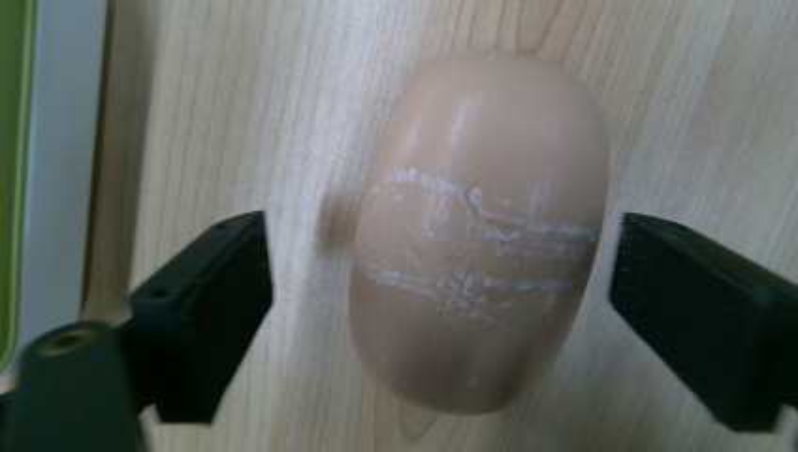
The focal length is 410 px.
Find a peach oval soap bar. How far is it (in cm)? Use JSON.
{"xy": [482, 208], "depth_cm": 7.8}
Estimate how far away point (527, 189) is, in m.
0.08
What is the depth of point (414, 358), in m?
0.09
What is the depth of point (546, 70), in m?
0.08
